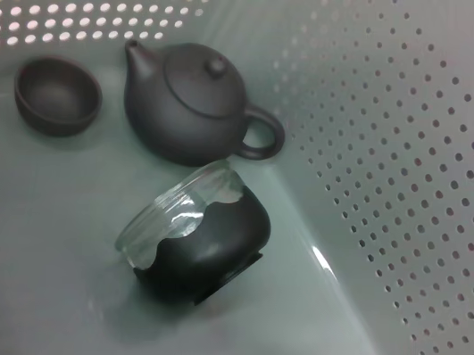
Width-wise, the small dark cup located at (x=58, y=94) comes in at 4.9 cm.
The z-distance from the camera to the dark teapot is 30.9 cm.
The depth of the small dark cup located at (x=58, y=94) is 31.6 cm.
